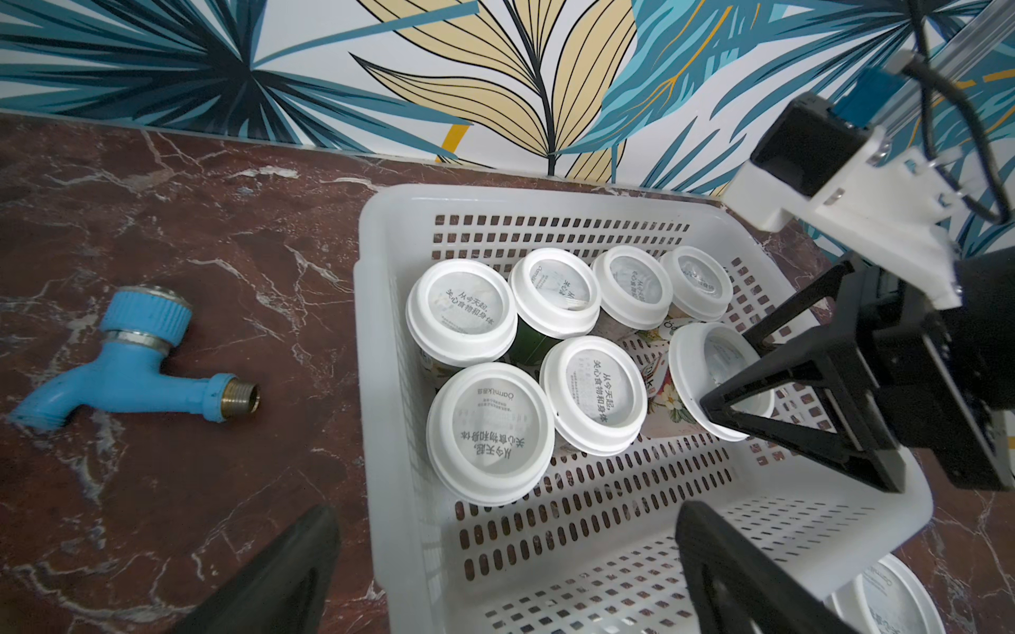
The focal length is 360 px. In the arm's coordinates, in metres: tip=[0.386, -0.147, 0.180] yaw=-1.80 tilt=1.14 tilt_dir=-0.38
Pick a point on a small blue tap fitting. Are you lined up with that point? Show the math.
Small blue tap fitting: pixel (131, 367)
Where the gripper would land, going straight down: (421, 563)
Gap right in the picture ≈ -0.182 m
Gap up in the picture ≈ 0.084 m
Picture right, in the arm's axes = (cos(yaw), sin(yaw)) = (cos(-1.80), sin(-1.80)) = (-0.227, -0.974)
Picture up, in the arm's axes = (-sin(yaw), cos(yaw)) = (0.974, -0.227)
Move = gap right × picture right + gap up × picture up = -0.182 × (-0.227, -0.974) + 0.084 × (0.974, -0.227) = (0.123, 0.158) m
Target = tip + move = (0.386, -0.147) + (0.123, 0.158) = (0.509, 0.011) m
Length of the move = √(0.123² + 0.158²) = 0.200 m
Lined up (within 0.02 m)? 0.200 ≥ 0.02, so no
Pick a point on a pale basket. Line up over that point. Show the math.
Pale basket: pixel (379, 330)
Where the gripper would land, going straight down: (421, 563)
Gap right in the picture ≈ -0.047 m
Gap up in the picture ≈ 0.083 m
Picture right, in the arm's axes = (cos(yaw), sin(yaw)) = (cos(-1.80), sin(-1.80)) = (-0.227, -0.974)
Picture up, in the arm's axes = (-sin(yaw), cos(yaw)) = (0.974, -0.227)
Move = gap right × picture right + gap up × picture up = -0.047 × (-0.227, -0.974) + 0.083 × (0.974, -0.227) = (0.092, 0.027) m
Target = tip + move = (0.386, -0.147) + (0.092, 0.027) = (0.478, -0.120) m
Length of the move = √(0.092² + 0.027²) = 0.096 m
Lined up to begin with (within 0.02 m)? 0.096 ≥ 0.02, so no
